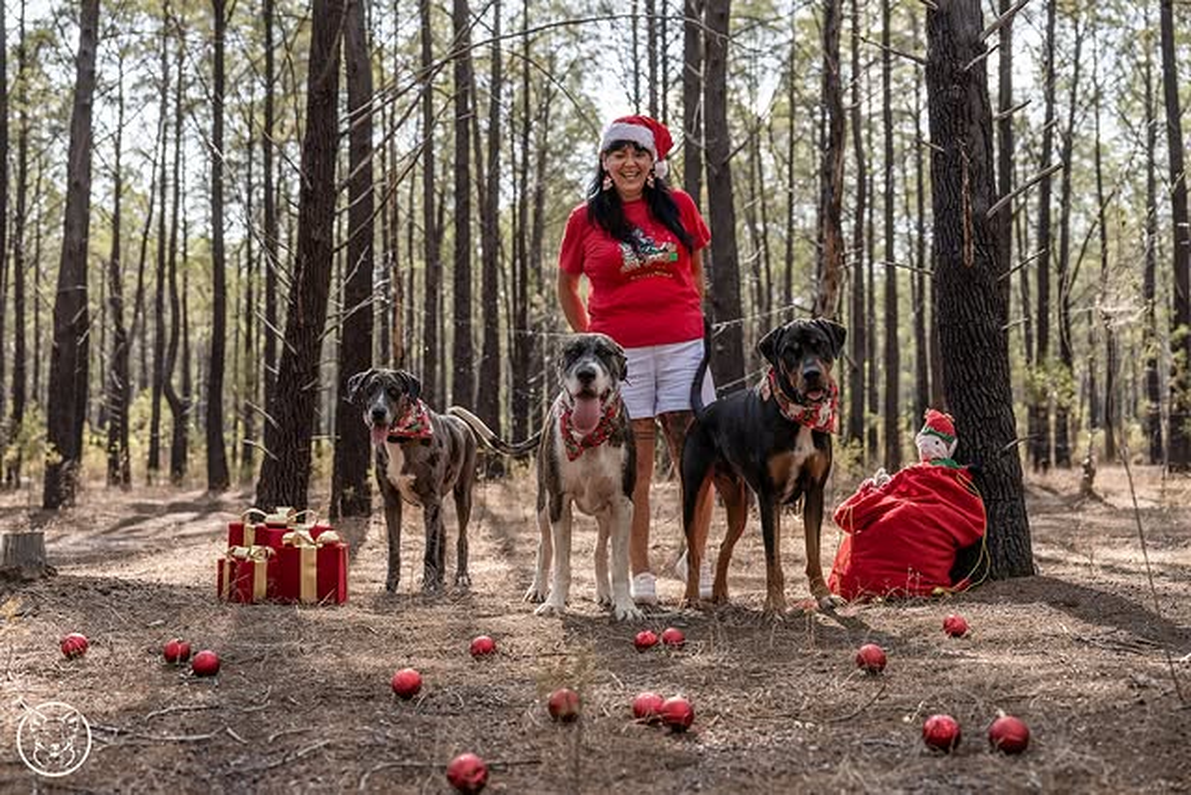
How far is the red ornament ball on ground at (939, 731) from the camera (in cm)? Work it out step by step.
Edges: (922, 733), (961, 733)
Real size ≈ 10.6 cm
Size in pixels = 961 - 922 = 39 px
Focal length ≈ 1020 px
Distance = focal length * real size / size in pixels = 1020 * 10.6 / 39 = 277.2 cm
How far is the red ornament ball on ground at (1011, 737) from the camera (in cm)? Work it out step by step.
Edges: (987, 735), (1030, 735)
Real size ≈ 11.3 cm
Size in pixels = 1030 - 987 = 43 px
Distance = focal length * real size / size in pixels = 1020 * 11.3 / 43 = 268.0 cm
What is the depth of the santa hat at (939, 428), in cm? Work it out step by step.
Edges: (922, 425), (956, 436)
Real size ≈ 20.9 cm
Size in pixels = sqrt((956 - 922)^2 + (436 - 425)^2) = 36 px
Distance = focal length * real size / size in pixels = 1020 * 20.9 / 36 = 592.2 cm
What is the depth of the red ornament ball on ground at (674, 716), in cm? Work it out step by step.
Edges: (677, 695), (677, 733)
Real size ≈ 11.0 cm
Size in pixels = 733 - 695 = 38 px
Distance = focal length * real size / size in pixels = 1020 * 11.0 / 38 = 295.3 cm
